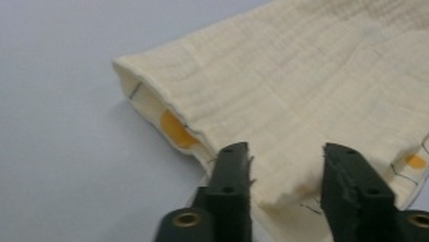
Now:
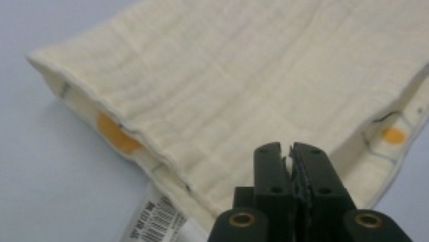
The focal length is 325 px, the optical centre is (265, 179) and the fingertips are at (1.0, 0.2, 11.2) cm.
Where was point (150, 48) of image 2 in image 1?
[212, 65]
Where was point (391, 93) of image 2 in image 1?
[415, 126]
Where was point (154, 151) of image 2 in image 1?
[212, 150]
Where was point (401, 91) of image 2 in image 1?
[424, 125]
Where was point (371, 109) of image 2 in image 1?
[399, 138]
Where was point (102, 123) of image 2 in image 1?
[165, 122]
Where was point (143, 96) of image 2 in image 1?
[204, 103]
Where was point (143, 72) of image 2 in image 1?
[205, 84]
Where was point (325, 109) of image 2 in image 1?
[358, 132]
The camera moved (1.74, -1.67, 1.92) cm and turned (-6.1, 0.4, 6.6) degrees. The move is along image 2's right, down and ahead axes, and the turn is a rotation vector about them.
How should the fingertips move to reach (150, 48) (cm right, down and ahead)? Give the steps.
Match in image 1: (212, 65)
Lens distortion: small
With the camera's turn undone = (212, 65) rotated by (6.1, -0.4, -6.6) degrees = (192, 32)
Disparity in x = 192 - 150 = 42 px
Pixels from centre = 192 - 265 = -73 px
Depth = (focal length * move right - pixels from centre * move ahead) / disparity = (325 * 1.74 - (-73) * 1.92) / 42 = (565.5 - (-140.16)) / 42 = 705.66 / 42 = 16.8 cm
Right of the camera = (x - centre x) * depth / focal length = (150 - 265) * 16.8 / 325 = -5.9 cm
Down from the camera = (y - centre y) * depth / focal length = (48 - 179) * 16.8 / 325 = -6.8 cm
Offset = (right, down, depth) - fingertips = (-5.9, -6.8, 16.8) - (1.0, 0.2, 11.2) = (-6.9, -7.0, 5.6) cm
If I closed now, would that point be between the fingertips? no
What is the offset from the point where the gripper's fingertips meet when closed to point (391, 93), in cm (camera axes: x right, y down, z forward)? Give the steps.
Match in image 1: (415, 126)
Lens distortion: small
With the camera's turn undone = (415, 126) rotated by (6.1, -0.4, -6.6) degrees = (407, 73)
Disparity in y = 73 - 93 = -20 px
Pixels from centre = 73 - 179 = -106 px
Depth = (focal length * move down - pixels from centre * move ahead) / disparity = (325 * (-1.67) - (-106) * 1.92) / (-20) = (-542.75 - (-203.52)) / (-20) = -339.23 / (-20) = 17.0 cm
Right of the camera = (x - centre x) * depth / focal length = (391 - 265) * 17.0 / 325 = 6.6 cm
Down from the camera = (y - centre y) * depth / focal length = (93 - 179) * 17.0 / 325 = -4.5 cm
Offset = (right, down, depth) - fingertips = (6.6, -4.5, 17.0) - (1.0, 0.2, 11.2) = (5.6, -4.7, 5.8) cm
If I closed now, would that point be between the fingertips? no
